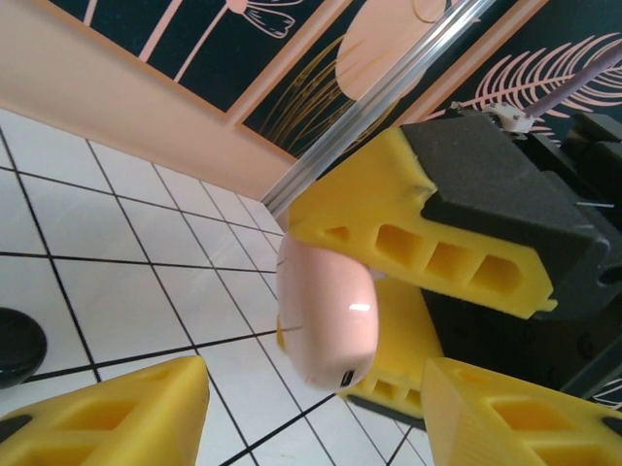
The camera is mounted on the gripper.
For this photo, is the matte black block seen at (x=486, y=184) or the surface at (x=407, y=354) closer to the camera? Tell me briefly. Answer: The closer one is the matte black block seen at (x=486, y=184).
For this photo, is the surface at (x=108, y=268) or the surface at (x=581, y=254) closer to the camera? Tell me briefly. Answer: The closer one is the surface at (x=581, y=254).
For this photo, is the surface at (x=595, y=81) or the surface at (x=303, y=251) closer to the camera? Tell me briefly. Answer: The closer one is the surface at (x=303, y=251).
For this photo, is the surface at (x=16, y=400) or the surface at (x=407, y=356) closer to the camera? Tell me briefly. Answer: The closer one is the surface at (x=407, y=356).
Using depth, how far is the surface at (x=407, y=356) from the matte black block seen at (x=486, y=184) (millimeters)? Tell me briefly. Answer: 72 mm or so.
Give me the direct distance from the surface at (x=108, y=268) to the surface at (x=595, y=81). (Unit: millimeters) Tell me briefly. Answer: Around 768 mm.
